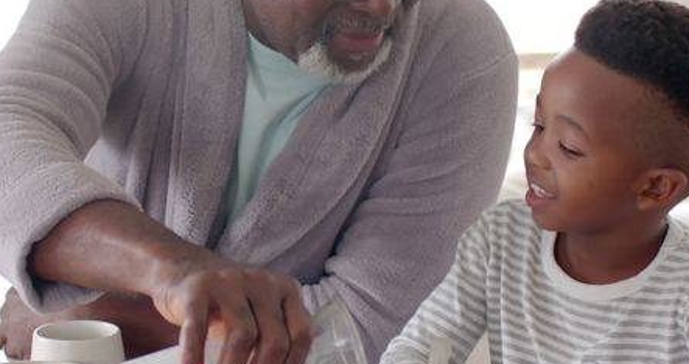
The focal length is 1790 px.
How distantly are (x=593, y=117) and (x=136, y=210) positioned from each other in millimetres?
398

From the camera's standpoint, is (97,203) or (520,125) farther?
(520,125)

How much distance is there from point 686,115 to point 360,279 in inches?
17.3

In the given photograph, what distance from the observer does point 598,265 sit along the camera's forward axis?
1.58m

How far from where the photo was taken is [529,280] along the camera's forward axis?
159cm

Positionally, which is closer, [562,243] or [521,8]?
[562,243]

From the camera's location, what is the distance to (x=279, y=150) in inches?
77.3

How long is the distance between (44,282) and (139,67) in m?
0.48

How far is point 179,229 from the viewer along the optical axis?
6.49 ft

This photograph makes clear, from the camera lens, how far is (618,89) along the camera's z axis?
1.53 meters

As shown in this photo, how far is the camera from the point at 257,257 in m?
1.94

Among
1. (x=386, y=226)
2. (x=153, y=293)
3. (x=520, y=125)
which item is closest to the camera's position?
(x=153, y=293)

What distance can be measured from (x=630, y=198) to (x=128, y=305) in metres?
0.50

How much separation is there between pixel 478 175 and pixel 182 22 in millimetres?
366

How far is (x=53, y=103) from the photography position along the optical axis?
5.85 feet

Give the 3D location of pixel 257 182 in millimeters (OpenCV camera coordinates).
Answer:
(-97, 1, 1978)

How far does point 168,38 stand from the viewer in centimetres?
196

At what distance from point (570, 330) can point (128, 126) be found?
0.65 meters

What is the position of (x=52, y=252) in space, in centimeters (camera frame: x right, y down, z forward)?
(-25, 6, 150)

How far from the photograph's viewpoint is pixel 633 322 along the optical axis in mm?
1524

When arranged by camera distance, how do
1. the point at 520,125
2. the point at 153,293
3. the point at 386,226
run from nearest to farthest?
the point at 153,293 → the point at 386,226 → the point at 520,125

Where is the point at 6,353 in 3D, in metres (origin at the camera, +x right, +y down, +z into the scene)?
(-0.34, 0.17, 1.77)

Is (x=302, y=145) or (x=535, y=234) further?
(x=302, y=145)
